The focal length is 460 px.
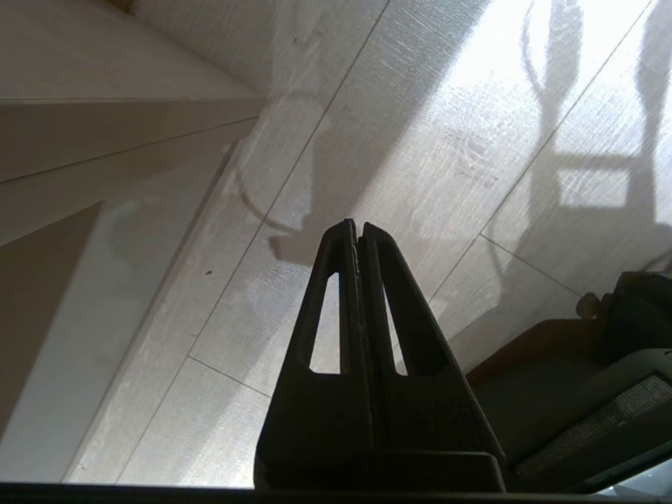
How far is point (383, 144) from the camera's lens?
0.441 metres

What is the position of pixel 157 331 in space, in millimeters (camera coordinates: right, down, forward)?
(-204, 90, 508)

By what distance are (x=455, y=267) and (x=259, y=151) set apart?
0.235 m

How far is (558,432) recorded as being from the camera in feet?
1.067

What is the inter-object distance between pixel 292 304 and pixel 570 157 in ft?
1.042

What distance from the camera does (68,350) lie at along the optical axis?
1.404 ft

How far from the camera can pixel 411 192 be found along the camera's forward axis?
0.458 m

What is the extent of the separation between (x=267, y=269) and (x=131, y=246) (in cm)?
14.3

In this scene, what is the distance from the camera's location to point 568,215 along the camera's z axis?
1.540 feet

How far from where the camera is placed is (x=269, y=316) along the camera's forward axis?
0.503m

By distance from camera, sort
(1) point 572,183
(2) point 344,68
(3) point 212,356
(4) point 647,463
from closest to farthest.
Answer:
(4) point 647,463
(2) point 344,68
(1) point 572,183
(3) point 212,356

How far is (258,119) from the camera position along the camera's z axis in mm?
430

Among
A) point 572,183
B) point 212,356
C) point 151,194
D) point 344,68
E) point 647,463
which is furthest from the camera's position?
point 212,356

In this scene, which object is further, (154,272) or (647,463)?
(154,272)

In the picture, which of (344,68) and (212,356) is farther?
(212,356)

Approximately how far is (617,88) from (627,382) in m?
0.273

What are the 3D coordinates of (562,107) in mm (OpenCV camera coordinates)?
(212, -136, 433)

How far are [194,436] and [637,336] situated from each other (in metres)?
0.498

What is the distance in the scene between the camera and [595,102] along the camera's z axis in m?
0.432

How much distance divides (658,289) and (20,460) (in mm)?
674

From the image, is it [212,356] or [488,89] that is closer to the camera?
[488,89]

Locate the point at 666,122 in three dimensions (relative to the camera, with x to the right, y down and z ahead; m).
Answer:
(0.313, -0.123, 0.440)

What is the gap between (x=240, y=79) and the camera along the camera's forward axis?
0.417 metres
